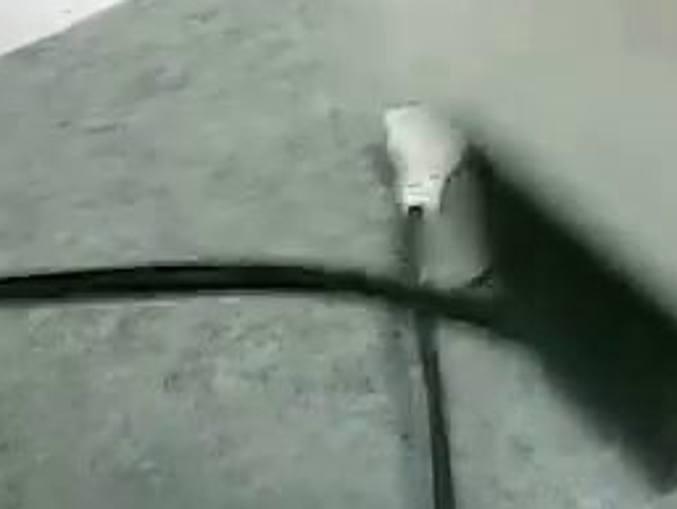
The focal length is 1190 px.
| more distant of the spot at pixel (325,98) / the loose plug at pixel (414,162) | The spot at pixel (325,98) |
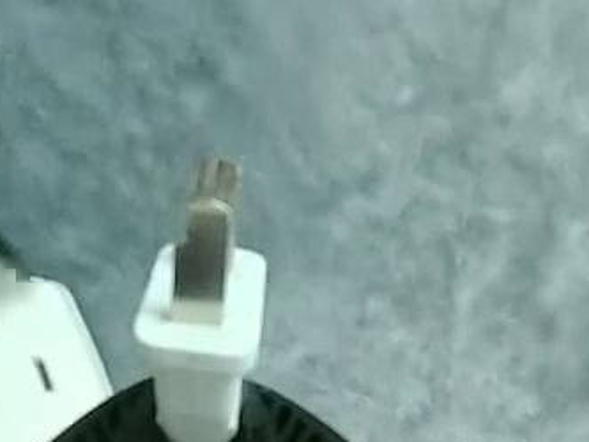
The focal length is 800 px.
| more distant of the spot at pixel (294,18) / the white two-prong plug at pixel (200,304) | The spot at pixel (294,18) |
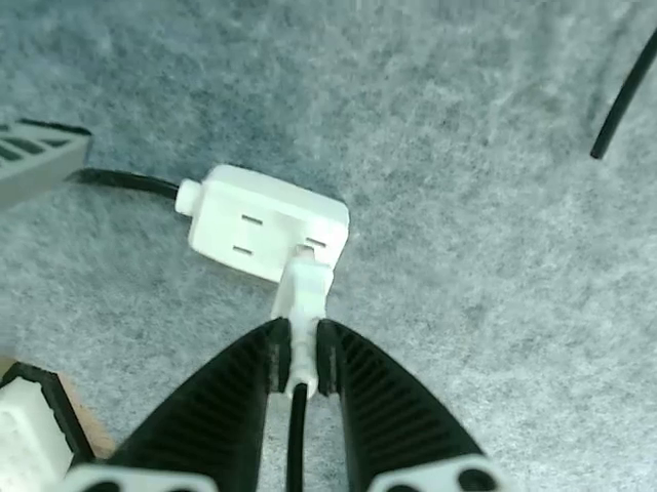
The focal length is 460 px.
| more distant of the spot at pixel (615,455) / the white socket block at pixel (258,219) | The spot at pixel (615,455) |
